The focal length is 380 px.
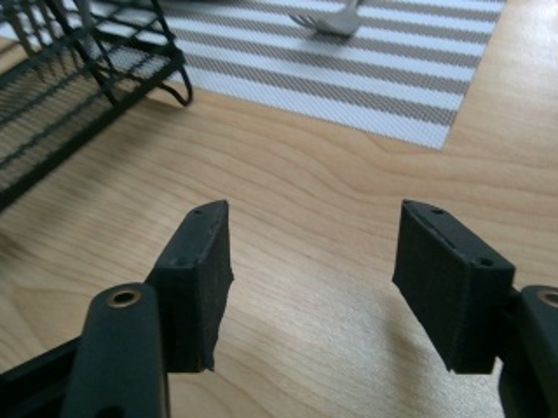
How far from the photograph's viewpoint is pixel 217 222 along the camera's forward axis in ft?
0.29

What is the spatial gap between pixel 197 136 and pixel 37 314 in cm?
10.0

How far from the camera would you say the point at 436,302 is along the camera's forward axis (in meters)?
0.08

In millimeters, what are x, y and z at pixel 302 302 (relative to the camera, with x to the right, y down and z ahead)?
(8, 31, 128)

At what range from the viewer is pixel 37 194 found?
0.18m

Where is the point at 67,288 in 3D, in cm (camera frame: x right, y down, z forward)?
(-8.1, 3.0, 14.5)

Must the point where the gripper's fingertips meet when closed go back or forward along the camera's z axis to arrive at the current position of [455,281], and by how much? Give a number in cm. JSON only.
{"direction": "back", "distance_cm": 4.1}

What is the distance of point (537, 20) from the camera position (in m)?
0.20

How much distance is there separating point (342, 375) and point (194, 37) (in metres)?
0.22

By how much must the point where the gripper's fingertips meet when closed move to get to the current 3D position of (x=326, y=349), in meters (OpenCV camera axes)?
(0.005, 0.037, 0.005)

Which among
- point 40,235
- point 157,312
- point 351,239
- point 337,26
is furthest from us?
point 337,26

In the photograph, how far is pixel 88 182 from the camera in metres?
0.18

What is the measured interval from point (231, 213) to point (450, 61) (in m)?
0.14

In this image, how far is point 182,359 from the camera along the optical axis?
0.07 metres

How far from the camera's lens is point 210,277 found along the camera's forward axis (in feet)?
0.25

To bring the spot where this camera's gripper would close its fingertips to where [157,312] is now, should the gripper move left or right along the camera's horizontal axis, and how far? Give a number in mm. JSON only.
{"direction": "left", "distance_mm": 30}

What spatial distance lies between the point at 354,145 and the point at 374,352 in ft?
0.29

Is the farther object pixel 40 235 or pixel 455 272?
pixel 40 235

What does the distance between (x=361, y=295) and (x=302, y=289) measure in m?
0.02

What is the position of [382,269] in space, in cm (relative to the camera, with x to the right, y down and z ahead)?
(3.6, 2.1, 13.2)

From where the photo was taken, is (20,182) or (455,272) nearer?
(455,272)

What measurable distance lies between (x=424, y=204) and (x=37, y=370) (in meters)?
0.09

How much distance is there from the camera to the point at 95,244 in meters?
0.15

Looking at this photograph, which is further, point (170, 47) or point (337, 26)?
point (337, 26)

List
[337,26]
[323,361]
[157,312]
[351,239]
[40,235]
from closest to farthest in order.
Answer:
[157,312], [323,361], [351,239], [40,235], [337,26]

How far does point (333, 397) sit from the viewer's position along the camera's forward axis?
109 millimetres

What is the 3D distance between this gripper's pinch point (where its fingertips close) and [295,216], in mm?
37
